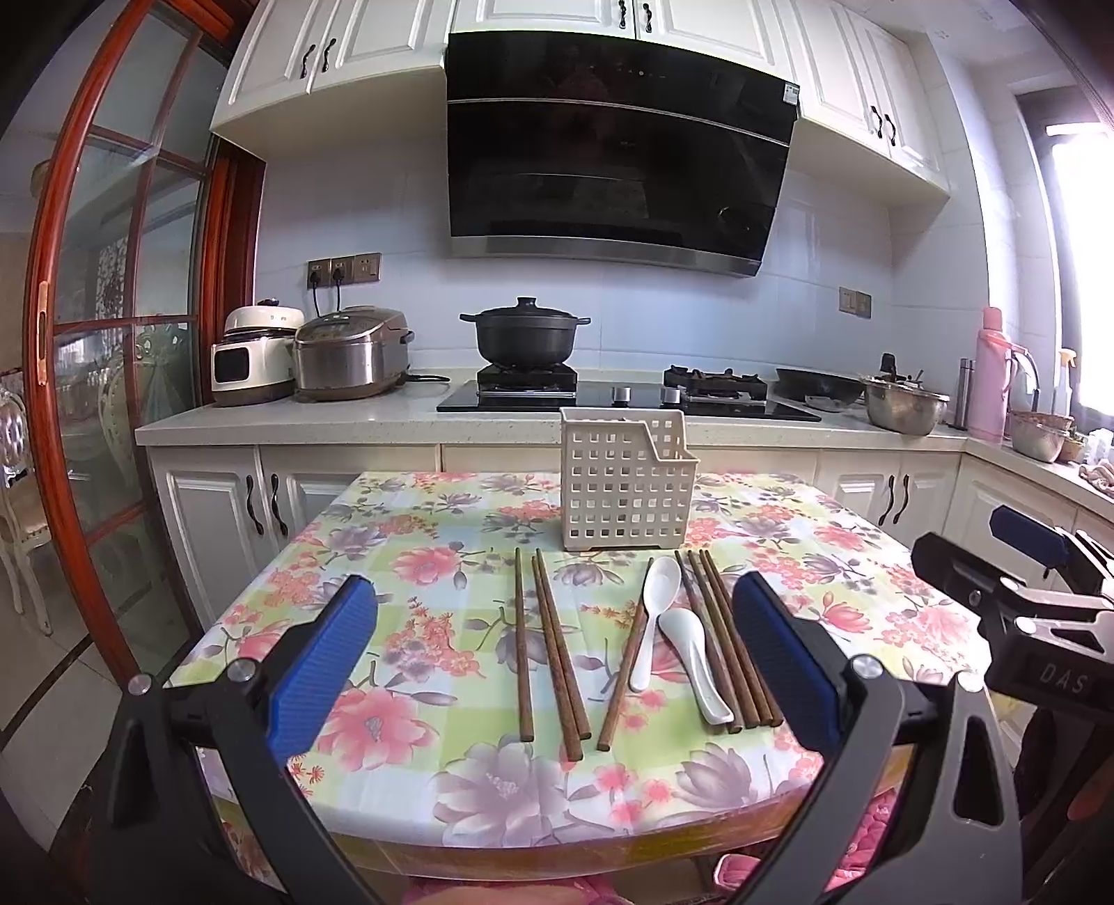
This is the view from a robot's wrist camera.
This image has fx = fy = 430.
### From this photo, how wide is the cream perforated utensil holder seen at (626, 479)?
about 5.8 in

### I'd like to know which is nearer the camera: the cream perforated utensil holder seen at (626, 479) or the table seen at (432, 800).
the table

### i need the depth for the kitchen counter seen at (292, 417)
about 28.5 in

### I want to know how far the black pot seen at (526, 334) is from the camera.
about 34.5 in

